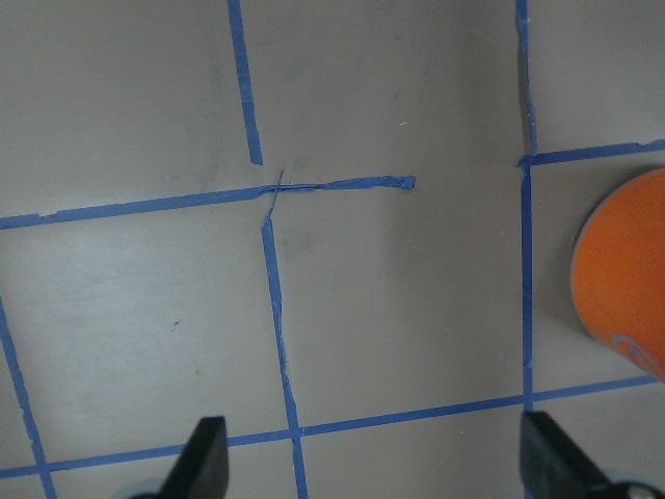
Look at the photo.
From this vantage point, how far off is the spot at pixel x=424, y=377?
18.4 inches
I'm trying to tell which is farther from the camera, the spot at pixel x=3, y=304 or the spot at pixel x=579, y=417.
the spot at pixel x=579, y=417
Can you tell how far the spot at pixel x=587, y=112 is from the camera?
16.8 inches
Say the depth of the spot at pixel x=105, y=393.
17.6 inches
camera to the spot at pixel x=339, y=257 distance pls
17.2 inches
